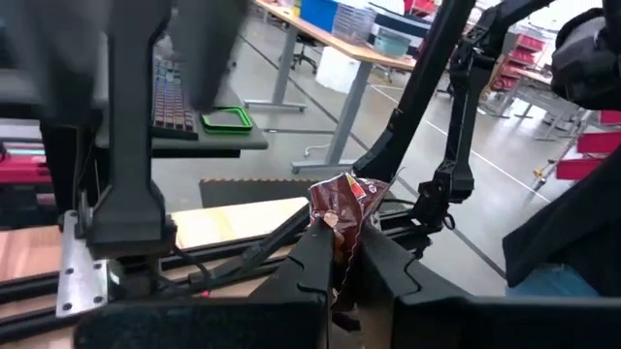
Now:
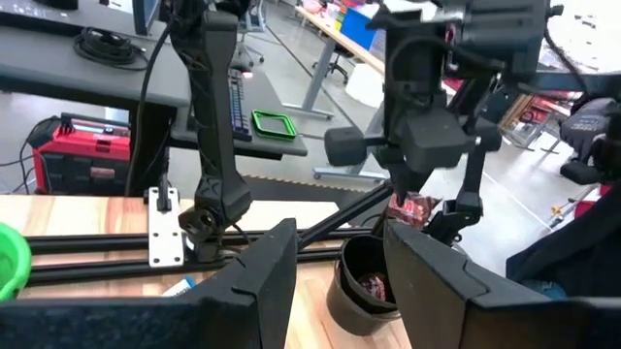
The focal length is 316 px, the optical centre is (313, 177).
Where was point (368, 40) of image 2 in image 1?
[329, 23]
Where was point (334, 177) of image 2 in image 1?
[313, 170]
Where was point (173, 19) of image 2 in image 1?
moved
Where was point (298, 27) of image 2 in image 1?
[261, 23]
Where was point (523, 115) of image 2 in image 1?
[494, 85]
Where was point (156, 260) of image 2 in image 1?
[67, 306]
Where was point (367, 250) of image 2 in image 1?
hidden
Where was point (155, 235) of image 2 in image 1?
[69, 271]
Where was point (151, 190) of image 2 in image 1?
[69, 214]
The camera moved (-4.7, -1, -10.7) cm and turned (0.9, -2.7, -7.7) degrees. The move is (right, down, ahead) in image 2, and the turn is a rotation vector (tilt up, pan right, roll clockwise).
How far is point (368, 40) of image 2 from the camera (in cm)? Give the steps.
Match in image 1: (329, 23)
Lens distortion: small
Without the rotation = (329, 23) rotated by (-0.9, 2.7, 7.7) degrees = (364, 33)
Disparity in y = 33 − 40 = -7 px, too small to triangulate
Depth by eye ≈ 230.2 cm
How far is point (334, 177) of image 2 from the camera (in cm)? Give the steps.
Match in image 1: (313, 170)
Lens distortion: small
Without the rotation = (313, 170) rotated by (-0.9, 2.7, 7.7) degrees = (328, 176)
Disparity in x = 328 − 334 = -6 px, too small to triangulate
Depth by eye ≈ 267.5 cm
